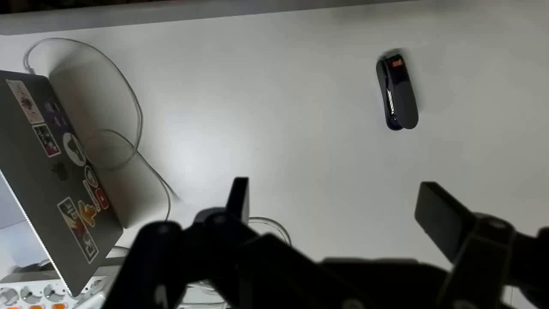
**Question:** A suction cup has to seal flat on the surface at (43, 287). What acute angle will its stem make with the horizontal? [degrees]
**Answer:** 89°

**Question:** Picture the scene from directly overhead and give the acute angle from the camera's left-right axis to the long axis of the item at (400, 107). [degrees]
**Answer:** 73°

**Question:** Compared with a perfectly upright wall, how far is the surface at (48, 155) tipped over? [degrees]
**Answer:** 8°

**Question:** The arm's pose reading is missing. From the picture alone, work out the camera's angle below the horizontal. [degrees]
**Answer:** 76°

